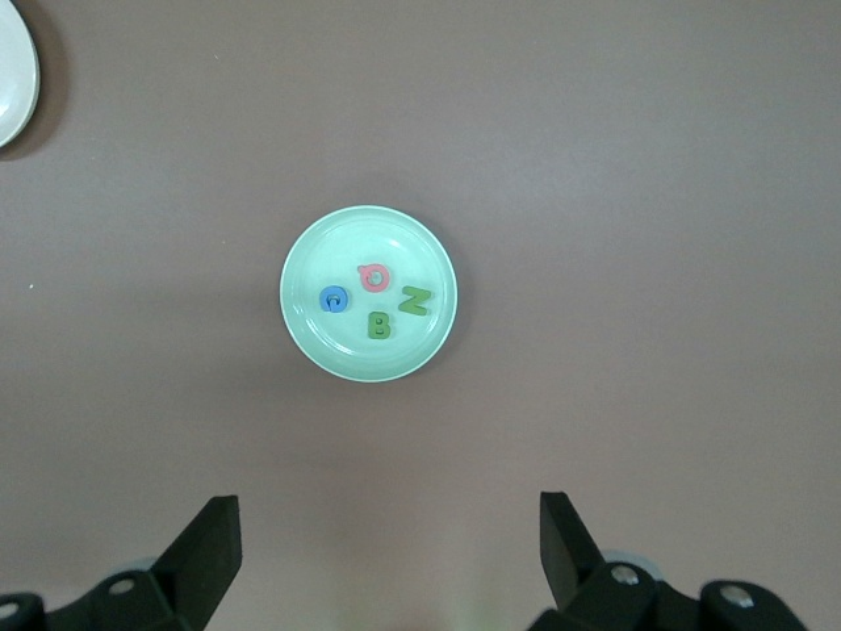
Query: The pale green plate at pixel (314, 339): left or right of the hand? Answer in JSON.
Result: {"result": "left"}
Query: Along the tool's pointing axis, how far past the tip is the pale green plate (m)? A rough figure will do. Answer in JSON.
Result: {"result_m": 0.43}
